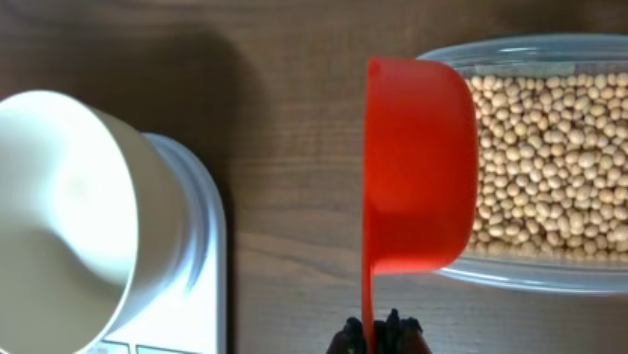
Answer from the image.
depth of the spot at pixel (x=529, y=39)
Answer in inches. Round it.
9 inches
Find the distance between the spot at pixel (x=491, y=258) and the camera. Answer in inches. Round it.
9 inches
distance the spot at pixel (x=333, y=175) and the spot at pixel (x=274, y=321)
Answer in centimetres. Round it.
12 centimetres
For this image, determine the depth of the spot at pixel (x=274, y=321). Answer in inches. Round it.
14 inches
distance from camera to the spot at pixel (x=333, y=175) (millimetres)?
345 millimetres
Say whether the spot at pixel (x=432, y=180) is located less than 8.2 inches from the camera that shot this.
yes
